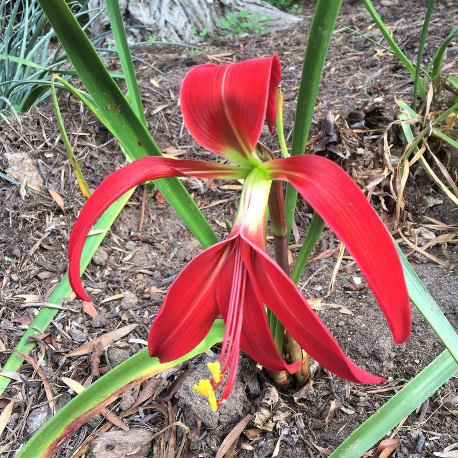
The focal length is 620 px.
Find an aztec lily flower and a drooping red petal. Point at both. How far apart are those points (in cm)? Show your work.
Aztec lily flower: at (243, 255), depth ≈ 25.8 cm
Drooping red petal: at (352, 230), depth ≈ 22.0 cm
Gap in the image plane ≈ 4.0 cm
Depth gap = 25.8 − 22.0 = 3.8 cm
Total distance = √(gap in the image plane² + depth gap²) = √(4.0² + 3.8²) = 5.5 cm
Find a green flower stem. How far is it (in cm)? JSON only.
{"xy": [284, 265], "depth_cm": 30.7}
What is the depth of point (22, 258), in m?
0.465
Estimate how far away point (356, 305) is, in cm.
41.4
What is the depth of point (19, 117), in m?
0.549
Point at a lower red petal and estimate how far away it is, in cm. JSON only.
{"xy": [189, 307], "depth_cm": 27.1}
